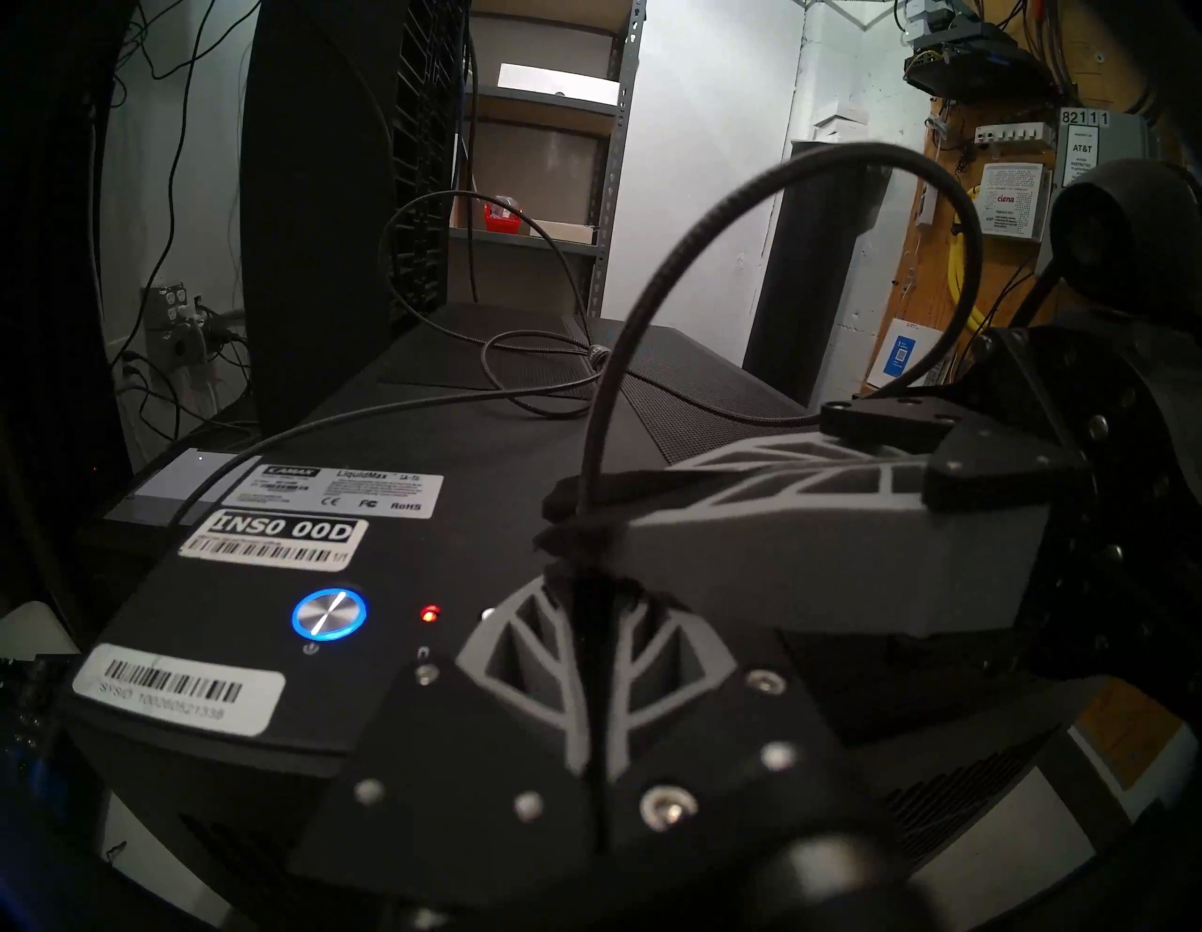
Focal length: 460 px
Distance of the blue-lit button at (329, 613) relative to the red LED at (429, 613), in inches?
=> 1
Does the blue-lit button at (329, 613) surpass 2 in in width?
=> nope
